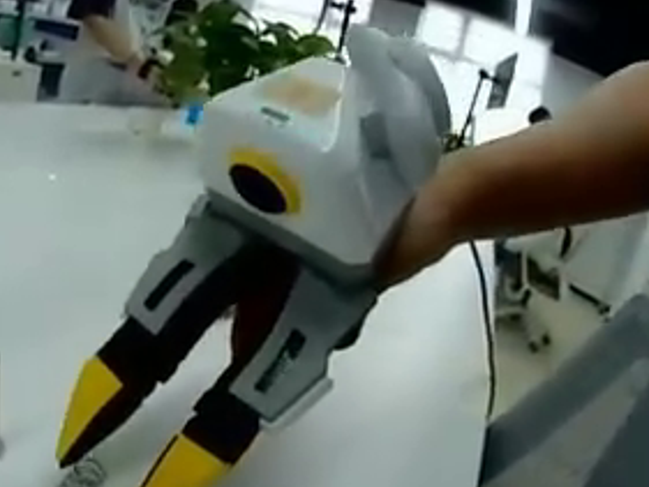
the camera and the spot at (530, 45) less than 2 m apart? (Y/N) N.
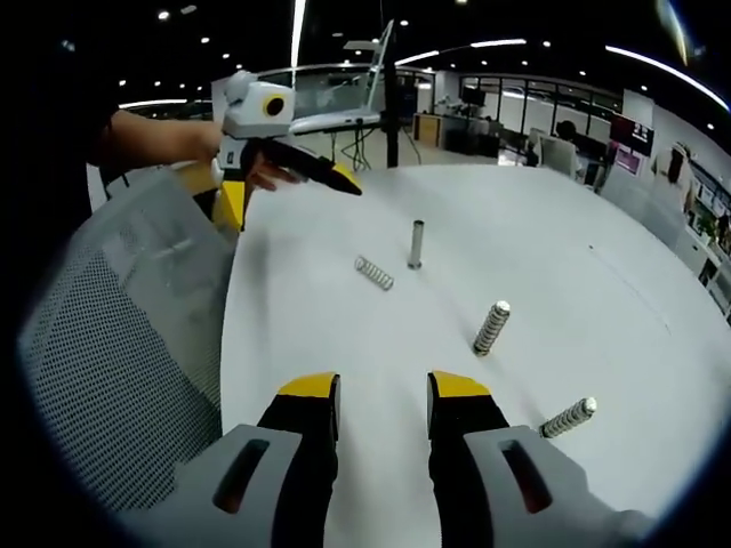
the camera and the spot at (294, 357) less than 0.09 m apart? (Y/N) N.
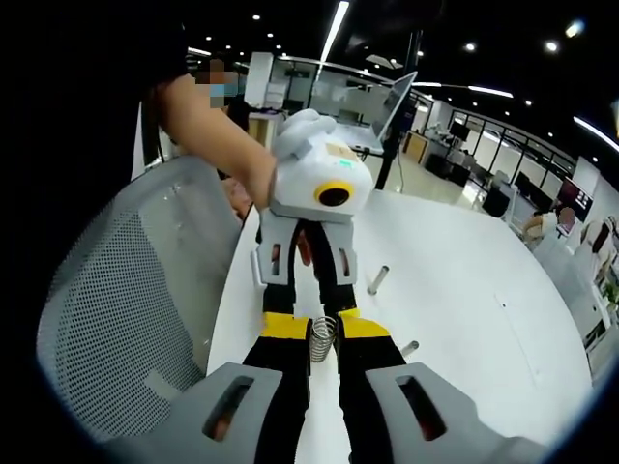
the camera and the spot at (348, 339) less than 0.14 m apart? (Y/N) Y.
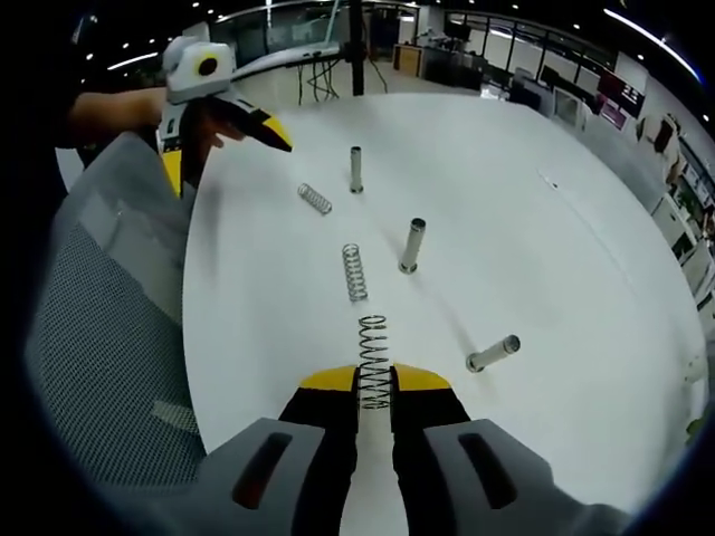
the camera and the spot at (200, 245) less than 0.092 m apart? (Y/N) N.
